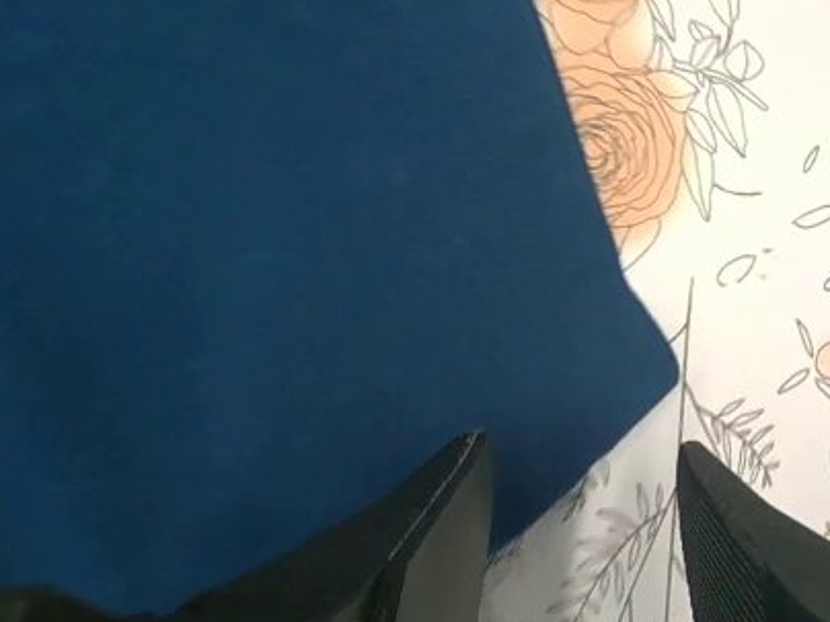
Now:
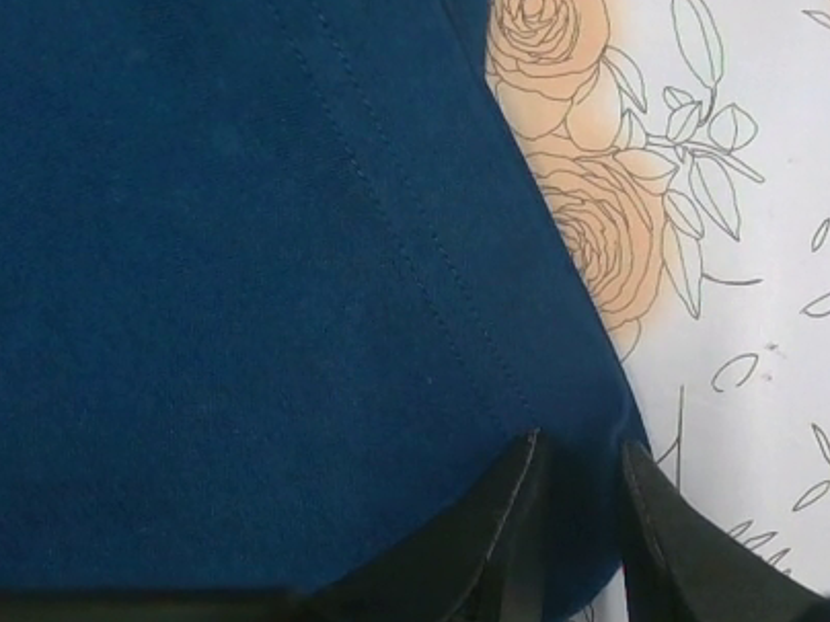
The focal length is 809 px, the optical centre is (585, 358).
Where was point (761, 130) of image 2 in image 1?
[767, 65]
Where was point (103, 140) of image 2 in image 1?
[212, 14]
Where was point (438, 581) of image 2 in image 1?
on the gripper
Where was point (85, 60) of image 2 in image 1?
out of view
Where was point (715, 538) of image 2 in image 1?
on the gripper
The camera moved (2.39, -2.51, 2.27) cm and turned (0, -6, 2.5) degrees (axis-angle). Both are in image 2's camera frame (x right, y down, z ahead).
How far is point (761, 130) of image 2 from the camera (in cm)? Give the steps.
Same point in image 1: (767, 65)
Lens distortion: small
With the camera's turn undone = (767, 65) rotated by (0, 6, -2.5) degrees = (845, 47)
Shift in x = 845 - 761 = 84 px
Pixels from centre = 845 - 585 = 260 px
Depth = (focal length · move right - pixels from centre · move ahead) / shift = (809 · 2.39 - 260 · 2.27) / 84 = (1933.51 - 590.2) / 84 = 1343.31 / 84 = 16.0 cm
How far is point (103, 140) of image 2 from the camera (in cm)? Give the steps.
Same point in image 1: (212, 14)
Lens distortion: small
With the camera's turn undone = (212, 14) rotated by (0, 6, -2.5) degrees = (297, 42)
Shift in x = 297 - 103 = 194 px
Pixels from centre = 297 - 585 = -288 px
Depth = (focal length · move right - pixels from centre · move ahead) / shift = (809 · 2.39 - (-288) · 2.27) / 194 = (1933.51 - (-653.76)) / 194 = 2587.27 / 194 = 13.3 cm
